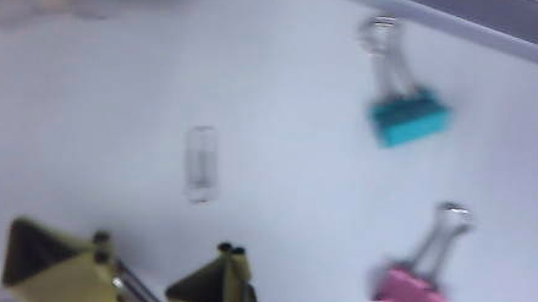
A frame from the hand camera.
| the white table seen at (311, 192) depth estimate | 21.5 centimeters |
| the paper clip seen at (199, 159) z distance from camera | 20.9 centimeters |
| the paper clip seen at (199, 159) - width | 1.2 centimeters |
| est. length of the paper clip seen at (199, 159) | 2.8 centimeters |
